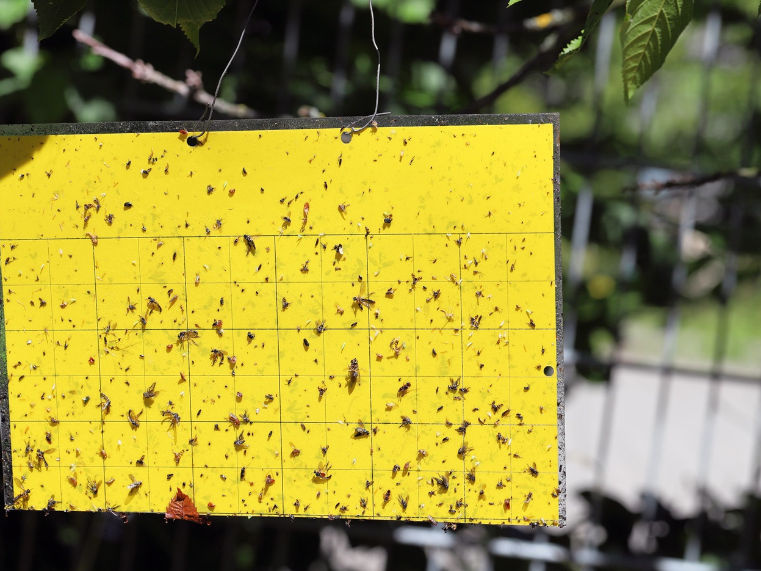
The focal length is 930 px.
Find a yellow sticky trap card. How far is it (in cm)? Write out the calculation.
Location: (279, 320)
Opposite edges: (0, 306), (559, 330)
Size in pixels = √((559 − 0)² + (330 − 306)²) = 560 px
Real size ≈ 22.5 cm
Depth = focal length × real size ÷ size in pixels = 930 × 22.5 ÷ 560 = 37.4 cm
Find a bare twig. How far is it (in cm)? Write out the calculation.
Location: (163, 79)
Opposite edges: (72, 35), (253, 117)
Size in pixels = √((253 − 72)² + (117 − 35)²) = 199 px
Real size ≈ 9.6 cm
Depth = focal length × real size ÷ size in pixels = 930 × 9.6 ÷ 199 = 44.9 cm
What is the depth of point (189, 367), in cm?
37.9
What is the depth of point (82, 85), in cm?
58.8
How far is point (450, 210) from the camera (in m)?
0.368
